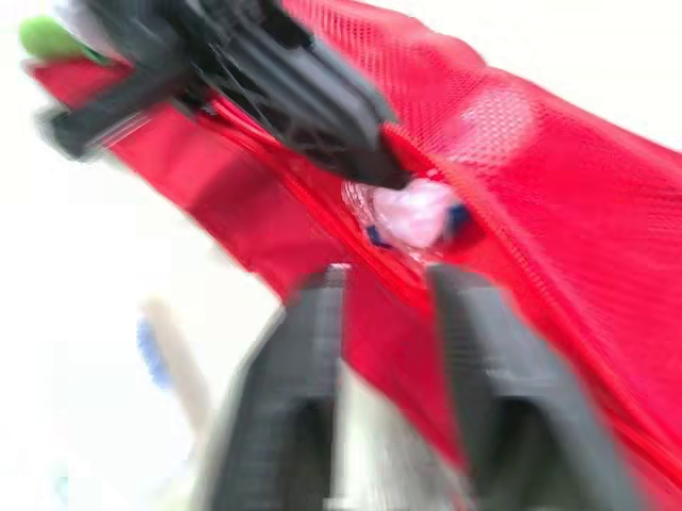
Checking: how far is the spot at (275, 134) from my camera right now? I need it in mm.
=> I'd say 147 mm.
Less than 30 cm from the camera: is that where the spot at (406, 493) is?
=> yes
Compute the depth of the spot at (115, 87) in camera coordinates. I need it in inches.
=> About 5.0 in.
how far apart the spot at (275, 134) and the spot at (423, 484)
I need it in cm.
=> My estimate is 12.5 cm.
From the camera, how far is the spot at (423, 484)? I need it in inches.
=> Roughly 5.0 in.
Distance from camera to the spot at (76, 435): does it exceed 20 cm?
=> no
